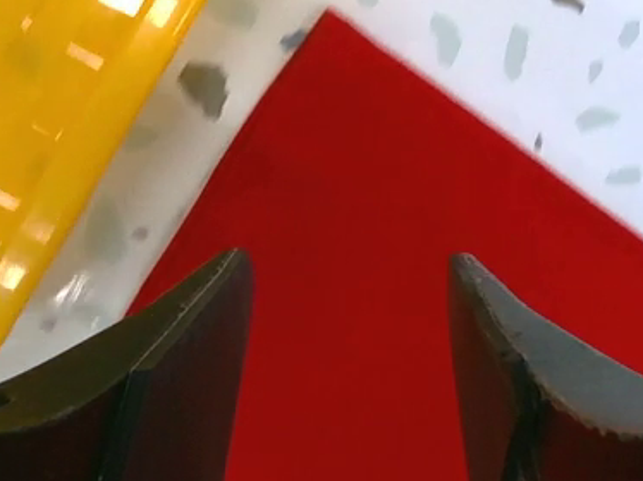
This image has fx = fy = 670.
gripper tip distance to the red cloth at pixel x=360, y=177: 0.089 meters
